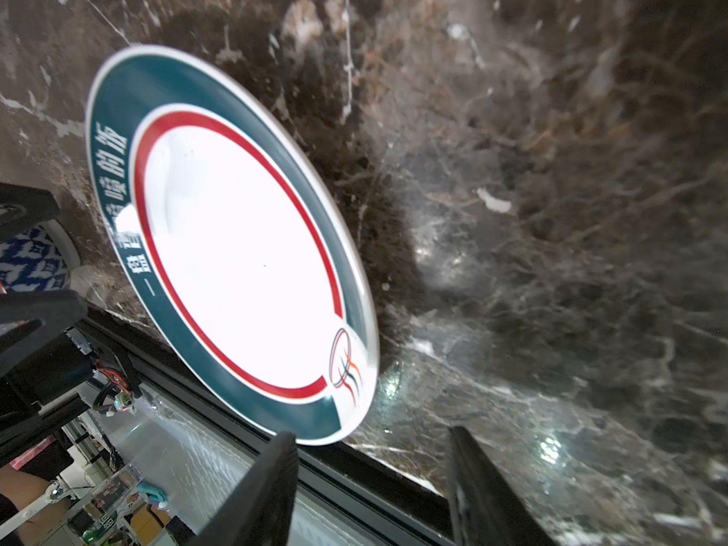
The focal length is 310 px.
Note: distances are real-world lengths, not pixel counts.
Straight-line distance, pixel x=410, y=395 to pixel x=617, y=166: 0.107 metres.
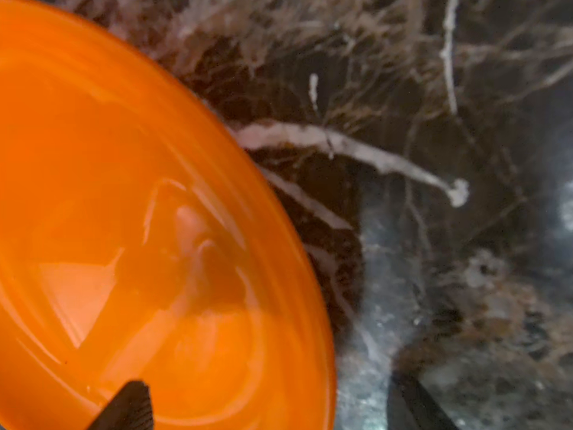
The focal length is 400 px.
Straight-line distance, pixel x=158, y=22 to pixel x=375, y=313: 0.079 metres.
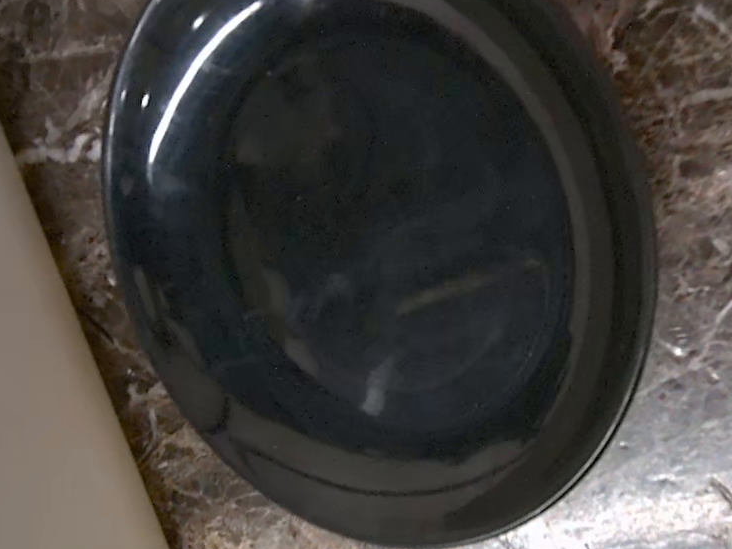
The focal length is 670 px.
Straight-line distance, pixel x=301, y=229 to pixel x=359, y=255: 0.018 metres.
